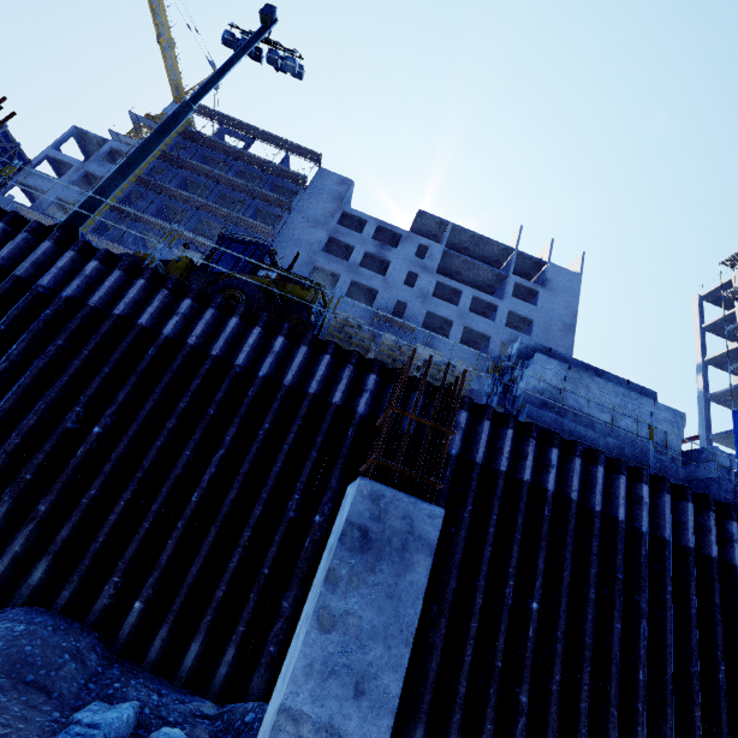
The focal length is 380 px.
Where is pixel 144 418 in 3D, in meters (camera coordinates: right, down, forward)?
(-3.89, 0.86, 6.63)

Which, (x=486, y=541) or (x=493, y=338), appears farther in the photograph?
(x=493, y=338)

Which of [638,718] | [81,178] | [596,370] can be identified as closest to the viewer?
[638,718]

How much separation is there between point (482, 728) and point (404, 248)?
129ft

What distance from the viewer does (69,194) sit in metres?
35.6

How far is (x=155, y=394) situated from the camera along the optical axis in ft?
22.3

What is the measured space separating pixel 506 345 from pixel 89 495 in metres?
38.5

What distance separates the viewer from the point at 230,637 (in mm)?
5670

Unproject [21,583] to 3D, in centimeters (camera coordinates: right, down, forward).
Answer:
(-504, 310, 552)

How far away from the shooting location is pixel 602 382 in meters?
9.67

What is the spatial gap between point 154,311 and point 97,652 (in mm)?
5456

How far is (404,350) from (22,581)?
7.82 meters

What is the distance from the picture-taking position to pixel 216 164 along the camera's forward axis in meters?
42.2

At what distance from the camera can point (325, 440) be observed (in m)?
7.11

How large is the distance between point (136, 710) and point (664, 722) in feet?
25.9

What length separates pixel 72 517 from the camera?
5.85 m

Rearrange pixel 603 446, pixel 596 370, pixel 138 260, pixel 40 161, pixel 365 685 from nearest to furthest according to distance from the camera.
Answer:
pixel 365 685 → pixel 603 446 → pixel 596 370 → pixel 138 260 → pixel 40 161

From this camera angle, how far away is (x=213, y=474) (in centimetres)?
649

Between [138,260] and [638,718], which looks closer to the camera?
[638,718]

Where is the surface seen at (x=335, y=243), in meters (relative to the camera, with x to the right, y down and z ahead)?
(-3.52, -13.42, 40.87)

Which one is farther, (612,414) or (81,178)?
(81,178)

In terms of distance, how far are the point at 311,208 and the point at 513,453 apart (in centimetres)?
3868

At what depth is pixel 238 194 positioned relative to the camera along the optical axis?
39.4m
